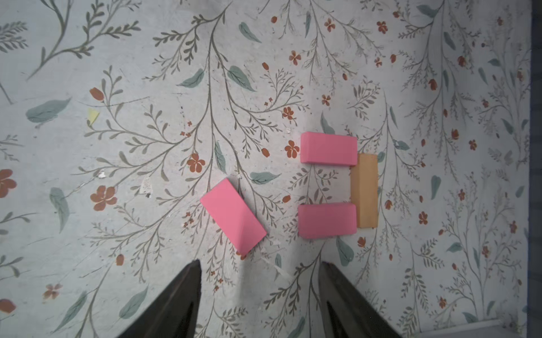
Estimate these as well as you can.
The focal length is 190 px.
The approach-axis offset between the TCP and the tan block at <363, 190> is one hundred eleven millimetres.
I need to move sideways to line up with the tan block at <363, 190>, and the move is one hundred eight millimetres to the right.
